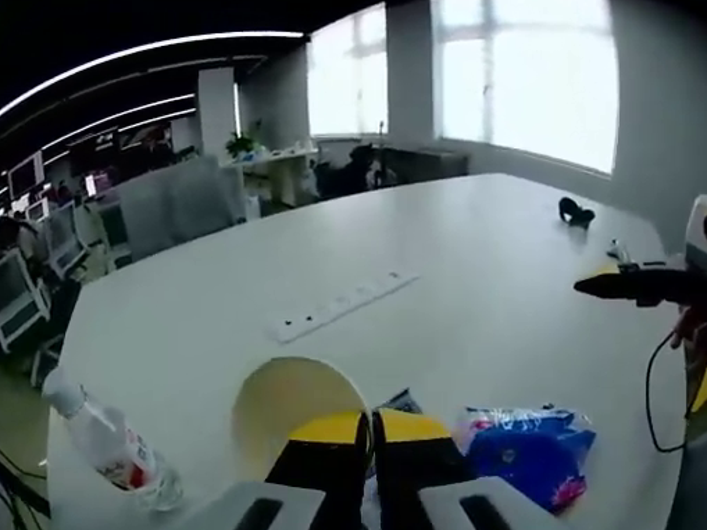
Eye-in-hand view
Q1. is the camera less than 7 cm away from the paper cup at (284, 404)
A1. no

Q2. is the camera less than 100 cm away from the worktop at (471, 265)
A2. yes

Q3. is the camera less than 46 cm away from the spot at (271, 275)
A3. no

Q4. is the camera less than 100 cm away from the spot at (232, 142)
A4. no

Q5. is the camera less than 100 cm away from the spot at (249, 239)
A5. yes

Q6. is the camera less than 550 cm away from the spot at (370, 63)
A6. yes

